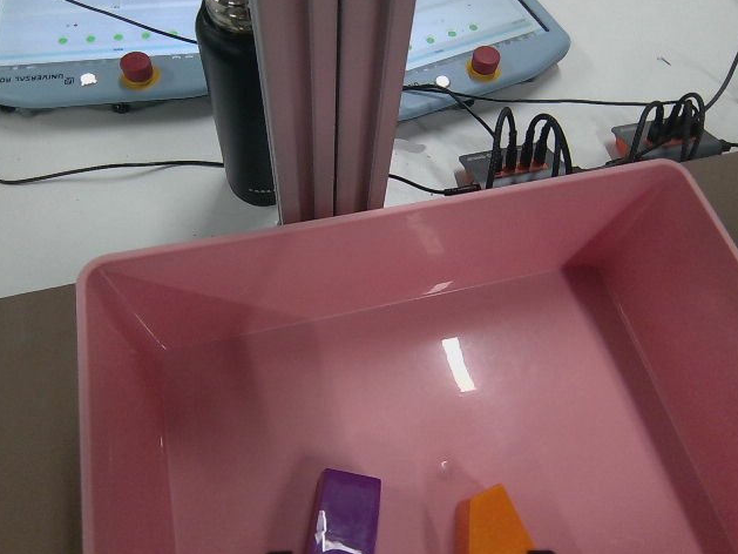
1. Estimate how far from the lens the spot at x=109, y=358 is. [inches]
10.0 inches
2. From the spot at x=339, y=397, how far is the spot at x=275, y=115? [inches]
6.8 inches
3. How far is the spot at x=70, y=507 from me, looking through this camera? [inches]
11.6 inches
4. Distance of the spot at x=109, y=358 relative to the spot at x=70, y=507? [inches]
4.1 inches
